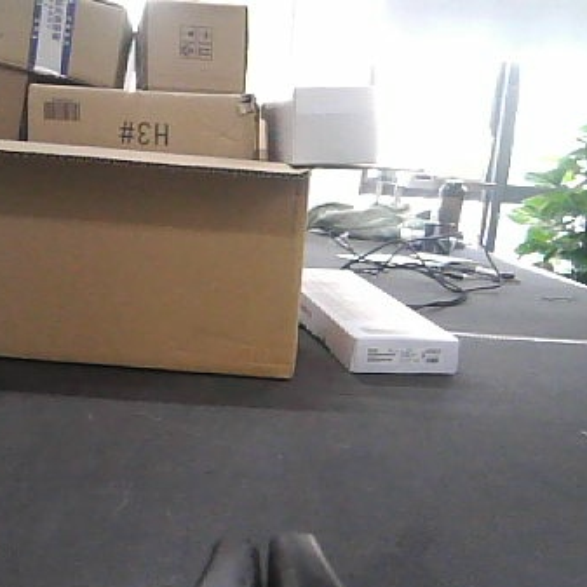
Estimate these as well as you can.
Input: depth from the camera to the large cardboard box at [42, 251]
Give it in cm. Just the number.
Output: 94.4
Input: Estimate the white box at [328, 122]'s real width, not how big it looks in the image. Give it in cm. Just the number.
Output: 7.3
